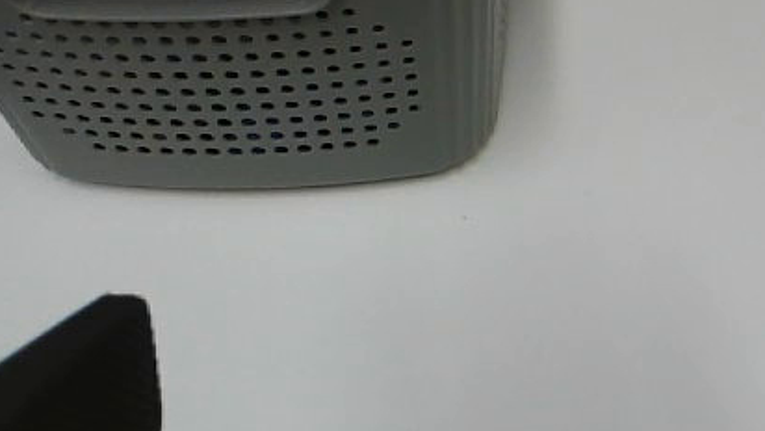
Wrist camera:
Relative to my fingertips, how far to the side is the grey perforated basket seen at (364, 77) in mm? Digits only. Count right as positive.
-48
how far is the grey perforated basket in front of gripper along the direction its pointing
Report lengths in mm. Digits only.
260
